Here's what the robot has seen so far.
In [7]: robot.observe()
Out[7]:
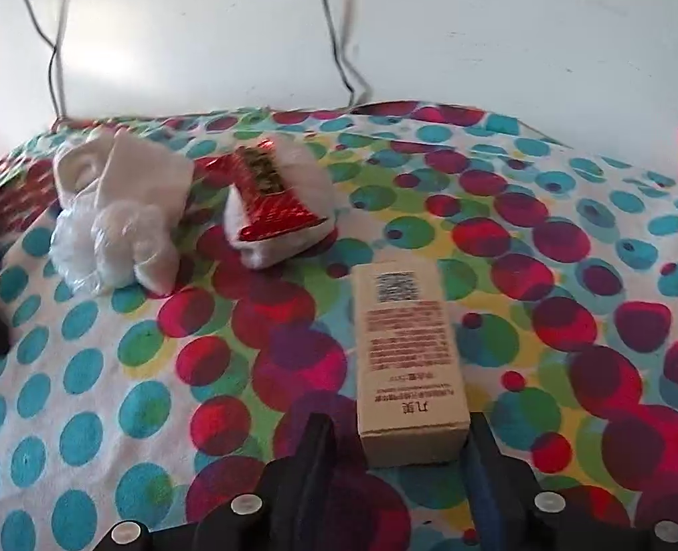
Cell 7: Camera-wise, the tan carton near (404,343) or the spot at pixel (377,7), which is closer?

the tan carton near (404,343)

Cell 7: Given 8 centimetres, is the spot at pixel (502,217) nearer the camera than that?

no

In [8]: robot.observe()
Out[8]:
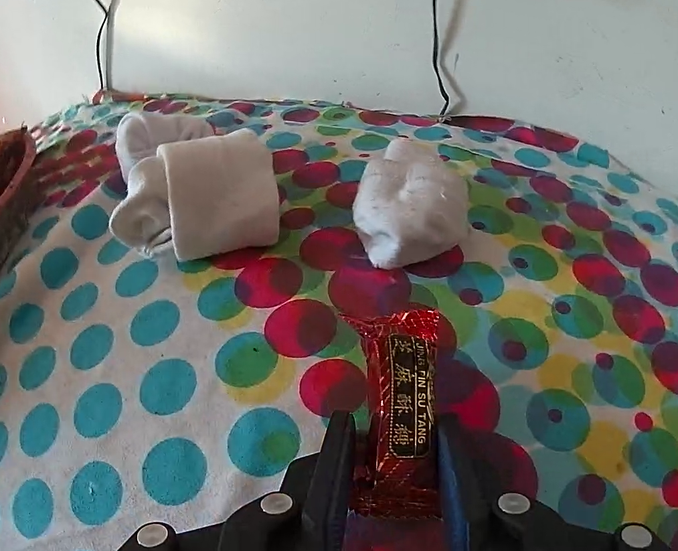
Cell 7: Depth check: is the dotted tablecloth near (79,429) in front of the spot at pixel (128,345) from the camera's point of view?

yes

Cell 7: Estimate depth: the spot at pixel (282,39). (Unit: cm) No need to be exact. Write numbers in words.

twenty-eight centimetres

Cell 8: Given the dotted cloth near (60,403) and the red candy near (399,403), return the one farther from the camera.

the dotted cloth

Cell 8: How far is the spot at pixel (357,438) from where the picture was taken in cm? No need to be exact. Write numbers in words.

twelve centimetres

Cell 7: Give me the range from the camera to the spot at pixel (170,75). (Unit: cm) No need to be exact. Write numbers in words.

thirty-four centimetres

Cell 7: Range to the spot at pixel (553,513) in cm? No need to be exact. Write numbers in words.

six centimetres

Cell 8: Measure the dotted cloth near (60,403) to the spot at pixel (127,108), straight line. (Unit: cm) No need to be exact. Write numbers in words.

thirty-five centimetres

